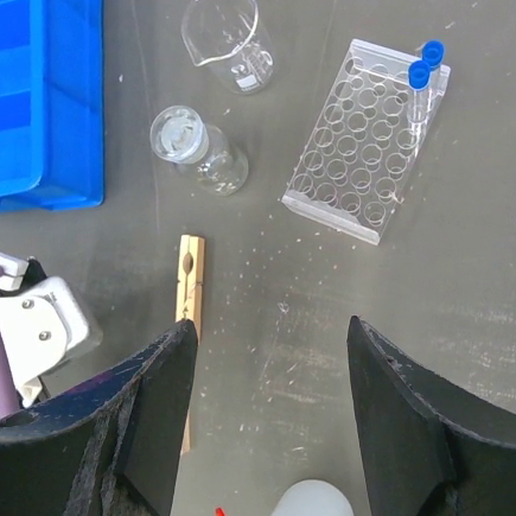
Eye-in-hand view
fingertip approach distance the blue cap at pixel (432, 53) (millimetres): 197
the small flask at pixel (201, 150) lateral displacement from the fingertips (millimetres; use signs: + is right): -51
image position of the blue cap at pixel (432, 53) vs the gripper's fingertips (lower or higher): higher
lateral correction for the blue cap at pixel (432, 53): right
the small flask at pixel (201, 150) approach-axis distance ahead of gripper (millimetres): 180
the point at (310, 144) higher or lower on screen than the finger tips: higher
